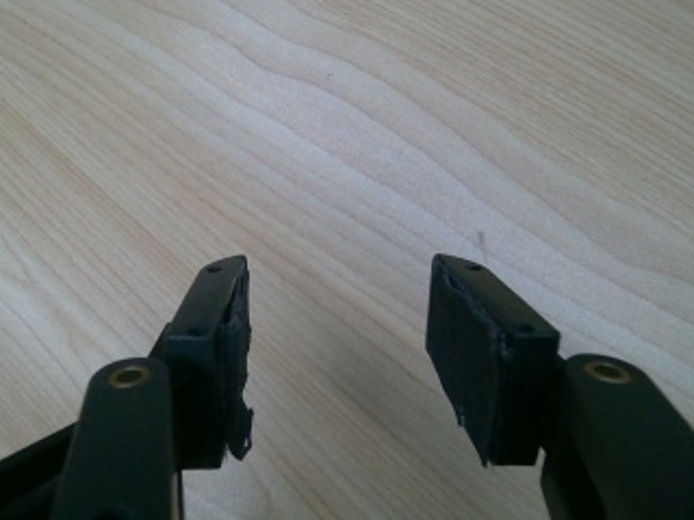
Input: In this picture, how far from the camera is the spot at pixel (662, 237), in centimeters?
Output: I'd estimate 15.3 cm.
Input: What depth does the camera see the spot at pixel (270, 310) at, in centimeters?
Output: Approximately 14.3 cm.
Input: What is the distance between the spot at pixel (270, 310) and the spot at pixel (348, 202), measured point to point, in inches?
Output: Looks like 1.7 in.
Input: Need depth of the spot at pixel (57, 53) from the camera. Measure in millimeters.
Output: Somewhere near 164 mm.
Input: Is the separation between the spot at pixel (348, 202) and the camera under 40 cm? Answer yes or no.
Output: yes
